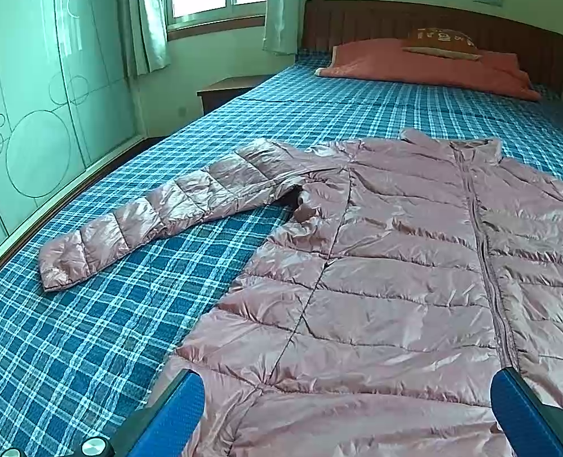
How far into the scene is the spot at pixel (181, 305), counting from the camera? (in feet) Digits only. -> 1.1
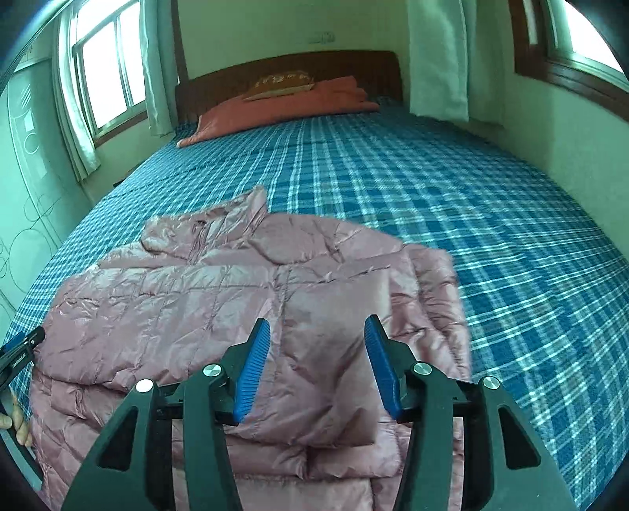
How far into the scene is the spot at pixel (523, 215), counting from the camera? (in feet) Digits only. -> 0.9
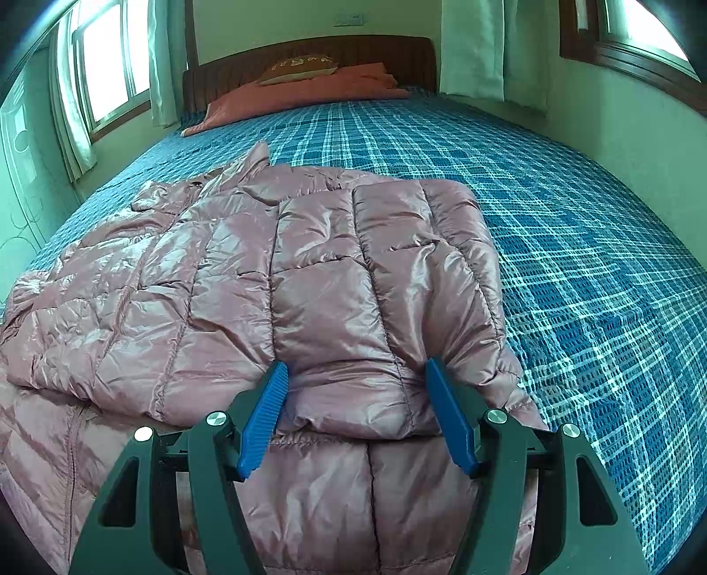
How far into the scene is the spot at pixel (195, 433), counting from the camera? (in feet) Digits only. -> 0.2
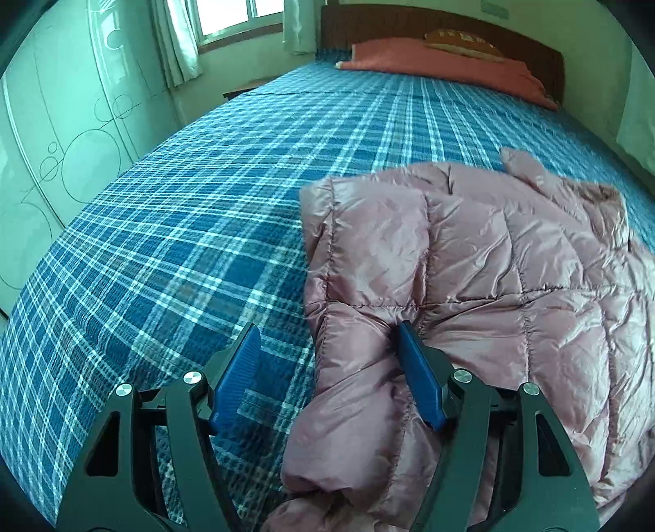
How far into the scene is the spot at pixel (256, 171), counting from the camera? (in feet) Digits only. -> 0.8
